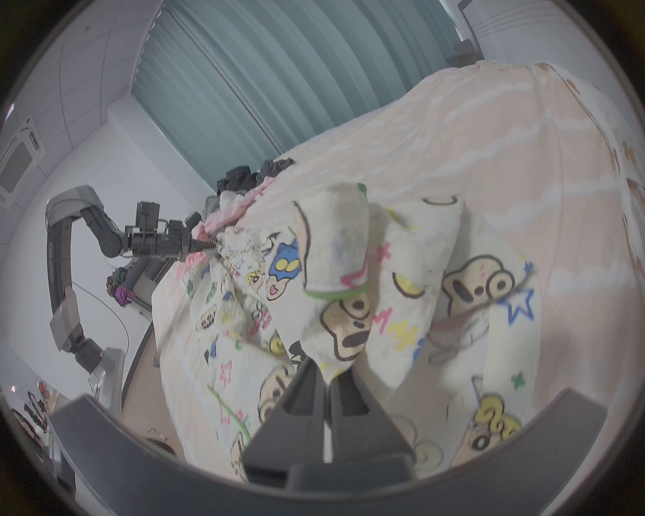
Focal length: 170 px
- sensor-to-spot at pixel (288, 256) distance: 160 mm.
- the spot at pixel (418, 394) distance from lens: 69 mm.
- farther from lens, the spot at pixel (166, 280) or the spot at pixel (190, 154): The spot at pixel (190, 154).
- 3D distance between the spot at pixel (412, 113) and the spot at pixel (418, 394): 468 mm.
